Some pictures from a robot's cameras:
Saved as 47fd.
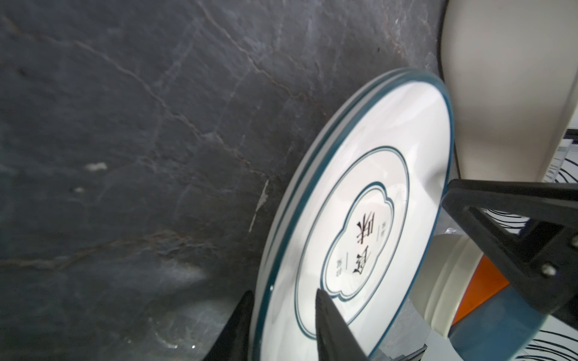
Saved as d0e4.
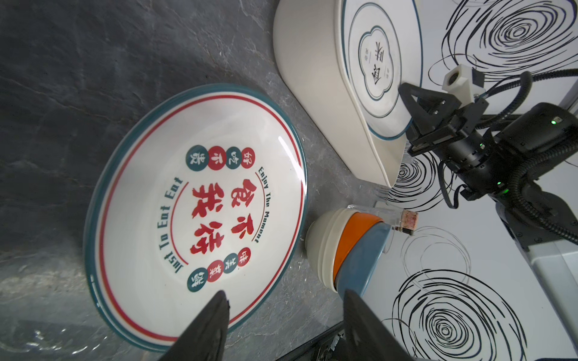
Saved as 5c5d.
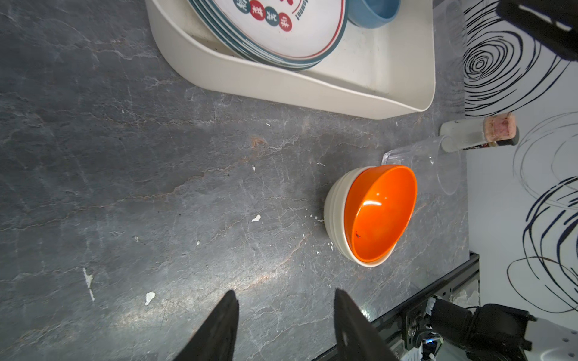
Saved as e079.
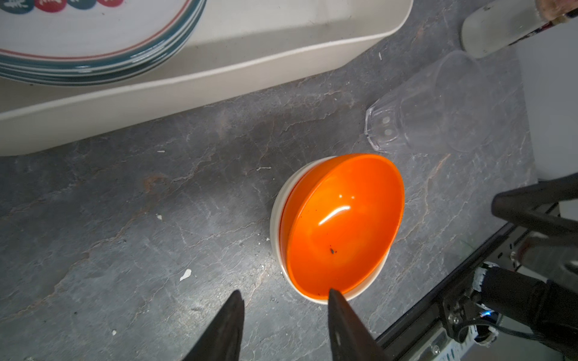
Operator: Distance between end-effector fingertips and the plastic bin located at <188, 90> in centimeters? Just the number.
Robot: 12.7
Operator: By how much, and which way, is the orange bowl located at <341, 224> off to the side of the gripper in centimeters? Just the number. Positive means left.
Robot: -5.4
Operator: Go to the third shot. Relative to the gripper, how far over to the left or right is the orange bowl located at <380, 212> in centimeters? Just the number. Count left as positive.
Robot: -12.8
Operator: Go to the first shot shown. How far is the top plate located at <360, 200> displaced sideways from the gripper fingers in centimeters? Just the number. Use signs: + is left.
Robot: -4.8
